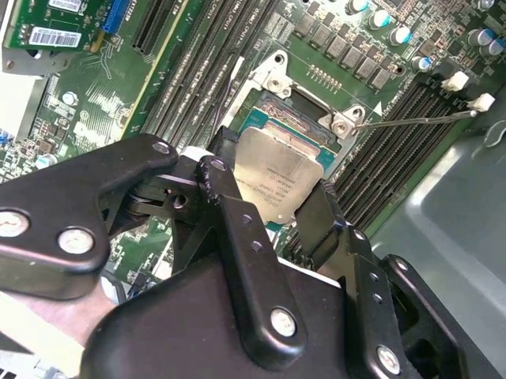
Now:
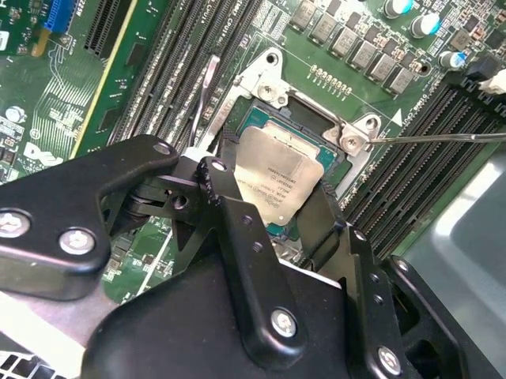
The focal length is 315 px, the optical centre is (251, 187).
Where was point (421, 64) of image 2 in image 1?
[397, 66]
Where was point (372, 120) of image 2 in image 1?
[358, 110]
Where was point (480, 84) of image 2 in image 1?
[442, 83]
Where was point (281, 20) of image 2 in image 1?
[287, 28]
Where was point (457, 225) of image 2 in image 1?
[426, 198]
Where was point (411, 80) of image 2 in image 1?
[388, 79]
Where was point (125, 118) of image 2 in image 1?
[159, 103]
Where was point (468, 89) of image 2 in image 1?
[432, 87]
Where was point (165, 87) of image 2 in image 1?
[193, 79]
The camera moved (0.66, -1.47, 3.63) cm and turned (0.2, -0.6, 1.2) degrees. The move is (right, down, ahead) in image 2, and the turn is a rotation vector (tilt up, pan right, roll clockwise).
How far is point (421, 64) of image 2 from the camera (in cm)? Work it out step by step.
Same point in image 1: (397, 66)
Lens distortion: small
Corrected for the turn = (397, 66) rotated by (-0.2, 0.6, -1.2) degrees = (398, 64)
Parallax in x = 398 - 421 = -23 px
Pixels from centre = 398 - 251 = 147 px
Depth = (focal length * move right - pixels from centre * move ahead) / parallax = (315 * 0.66 - 147 * 3.63) / (-23) = (207.9 - 533.61) / (-23) = -325.71 / (-23) = 14.2 cm
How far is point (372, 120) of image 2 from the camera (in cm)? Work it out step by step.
Same point in image 1: (358, 110)
Lens distortion: small
Corrected for the turn = (358, 110) rotated by (-0.2, 0.6, -1.2) degrees = (360, 109)
Parallax in x = 360 - 372 = -12 px
Pixels from centre = 360 - 251 = 109 px
Depth = (focal length * move right - pixels from centre * move ahead) / parallax = (315 * 0.66 - 109 * 3.63) / (-12) = (207.9 - 395.67) / (-12) = -187.77 / (-12) = 15.6 cm
